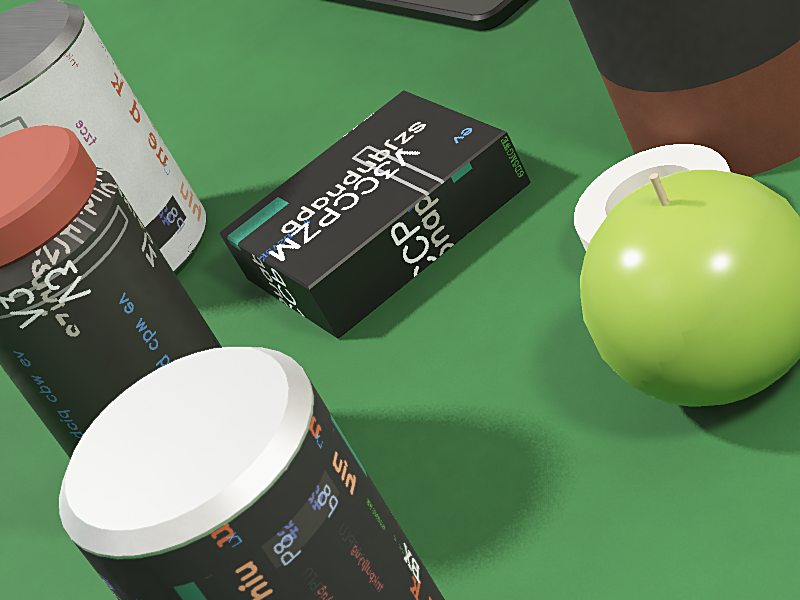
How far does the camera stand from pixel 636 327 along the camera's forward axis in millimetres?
482

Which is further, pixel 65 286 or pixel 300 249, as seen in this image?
pixel 300 249

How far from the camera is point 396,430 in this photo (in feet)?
1.867

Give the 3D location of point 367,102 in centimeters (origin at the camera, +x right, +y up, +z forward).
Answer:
(-1.4, 8.5, 74.9)

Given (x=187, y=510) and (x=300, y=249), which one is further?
(x=300, y=249)

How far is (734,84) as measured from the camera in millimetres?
571

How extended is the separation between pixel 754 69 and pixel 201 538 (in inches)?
11.05

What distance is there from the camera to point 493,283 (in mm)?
609

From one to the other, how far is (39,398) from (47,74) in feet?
0.514

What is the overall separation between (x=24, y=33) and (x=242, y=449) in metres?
0.333

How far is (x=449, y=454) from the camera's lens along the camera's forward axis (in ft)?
1.800

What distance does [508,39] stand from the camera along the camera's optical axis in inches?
29.07

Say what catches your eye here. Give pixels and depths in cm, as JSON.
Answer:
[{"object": "box", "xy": [375, 210], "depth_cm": 62.8}]

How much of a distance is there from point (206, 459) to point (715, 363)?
0.525 feet

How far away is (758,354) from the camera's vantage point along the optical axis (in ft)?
1.570

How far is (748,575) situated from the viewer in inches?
18.11

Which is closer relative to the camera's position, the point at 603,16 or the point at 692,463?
the point at 692,463

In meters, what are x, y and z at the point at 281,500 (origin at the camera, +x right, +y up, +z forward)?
(-0.026, -0.044, 0.382)
